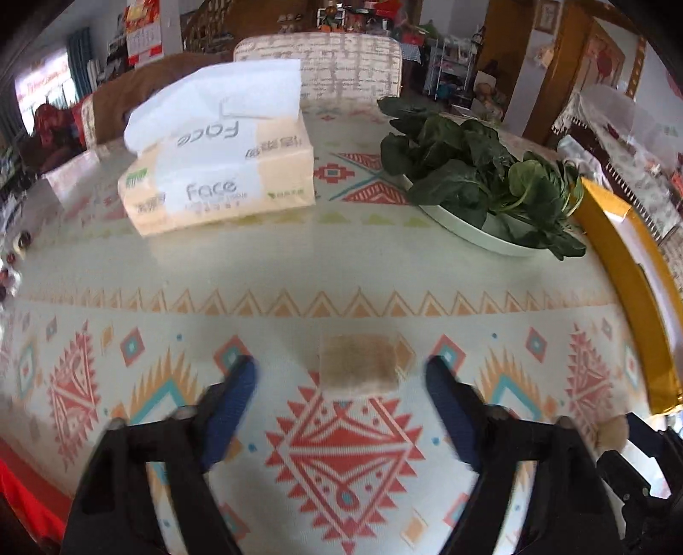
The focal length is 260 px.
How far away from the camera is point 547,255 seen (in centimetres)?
18.3

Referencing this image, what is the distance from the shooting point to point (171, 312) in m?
0.135

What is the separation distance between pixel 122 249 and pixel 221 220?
95 mm

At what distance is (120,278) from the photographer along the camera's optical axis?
14.5 cm

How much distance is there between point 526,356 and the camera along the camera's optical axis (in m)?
0.131

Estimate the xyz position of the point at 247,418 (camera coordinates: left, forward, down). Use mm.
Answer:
(44, 109, 62)

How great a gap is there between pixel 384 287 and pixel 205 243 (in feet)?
0.406

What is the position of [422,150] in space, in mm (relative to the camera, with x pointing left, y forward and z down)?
(-65, 182, -109)

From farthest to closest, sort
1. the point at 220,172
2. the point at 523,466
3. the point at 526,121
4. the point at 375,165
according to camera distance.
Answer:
the point at 526,121
the point at 375,165
the point at 220,172
the point at 523,466

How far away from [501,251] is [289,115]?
0.181 metres

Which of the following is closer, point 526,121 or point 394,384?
point 394,384

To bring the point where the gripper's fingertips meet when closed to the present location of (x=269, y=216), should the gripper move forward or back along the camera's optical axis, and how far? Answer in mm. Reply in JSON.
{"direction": "forward", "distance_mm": 50}

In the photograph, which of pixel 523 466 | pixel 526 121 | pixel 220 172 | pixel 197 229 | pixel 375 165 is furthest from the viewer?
pixel 526 121

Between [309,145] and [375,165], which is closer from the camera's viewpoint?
[309,145]

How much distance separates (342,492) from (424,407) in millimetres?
58

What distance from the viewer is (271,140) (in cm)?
14.3

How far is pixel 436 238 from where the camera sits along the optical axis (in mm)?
180

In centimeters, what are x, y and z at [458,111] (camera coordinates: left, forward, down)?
(-136.8, 231.4, -204.7)

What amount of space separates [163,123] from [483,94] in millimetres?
3543

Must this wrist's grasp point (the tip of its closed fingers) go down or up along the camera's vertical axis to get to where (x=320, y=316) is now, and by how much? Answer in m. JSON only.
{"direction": "up", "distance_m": 0.019}

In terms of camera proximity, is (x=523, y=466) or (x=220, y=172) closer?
(x=523, y=466)

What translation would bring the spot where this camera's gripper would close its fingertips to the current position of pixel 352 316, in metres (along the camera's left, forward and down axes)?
(-0.007, 0.012, -0.019)

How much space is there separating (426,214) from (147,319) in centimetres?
21.2

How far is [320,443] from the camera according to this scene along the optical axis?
10.5cm

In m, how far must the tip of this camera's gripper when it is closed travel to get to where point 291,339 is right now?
0.026

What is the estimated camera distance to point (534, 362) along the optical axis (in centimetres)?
12.9

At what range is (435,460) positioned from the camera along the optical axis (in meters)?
0.101
